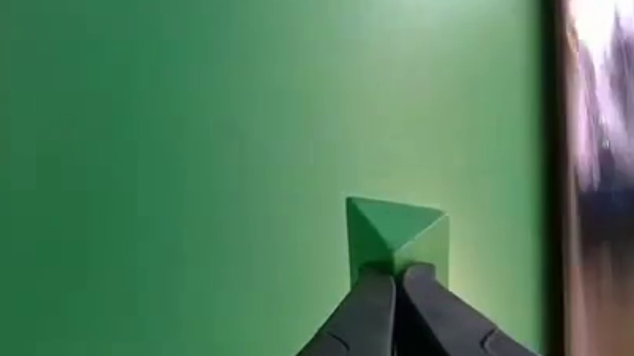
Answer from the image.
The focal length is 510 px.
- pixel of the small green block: (396, 233)
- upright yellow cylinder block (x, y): not in frame
